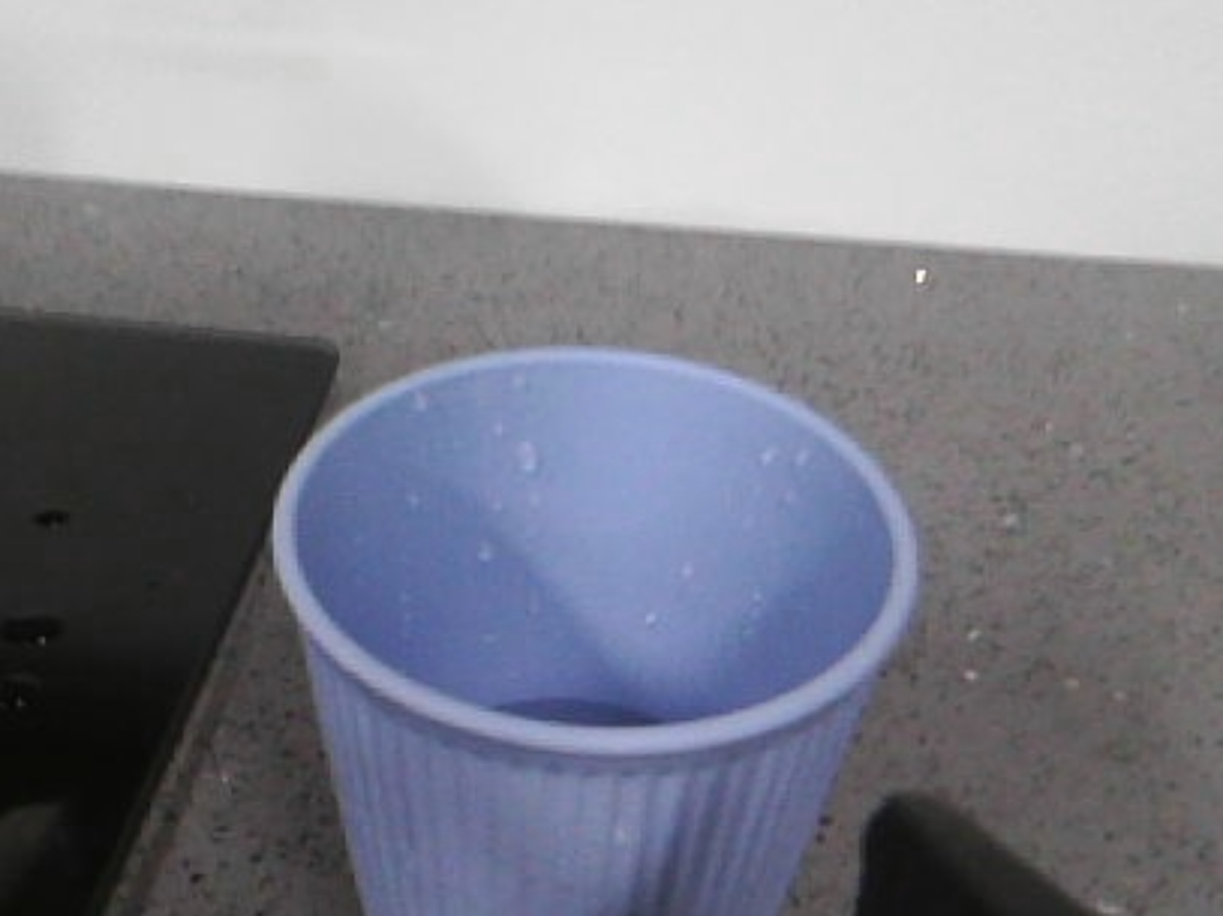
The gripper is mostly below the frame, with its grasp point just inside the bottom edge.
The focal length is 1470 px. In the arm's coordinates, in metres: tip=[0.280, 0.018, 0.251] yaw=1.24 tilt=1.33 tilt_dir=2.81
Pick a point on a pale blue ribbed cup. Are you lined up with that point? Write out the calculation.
Pale blue ribbed cup: pixel (602, 584)
Going straight down, the gripper lands: below the image
Error right in the image ~ 0.020 m
Error up in the image ~ 0.112 m
Image right, in the arm's axes = (cos(yaw), sin(yaw)) = (cos(1.24), sin(1.24)) = (0.325, 0.946)
Image up, in the arm's axes = (-sin(yaw), cos(yaw)) = (-0.946, 0.325)
Move = error right * image right + error up * image up = 0.020 * (0.325, 0.946) + 0.112 * (-0.946, 0.325) = (-0.099, 0.055) m
Goal = tip + move = (0.280, 0.018) + (-0.099, 0.055) = (0.181, 0.073) m
Distance to move = sqrt((-0.099)**2 + 0.055**2) = 0.113 m
Lined up (within 0.02 m)? 0.113 >= 0.02, so no
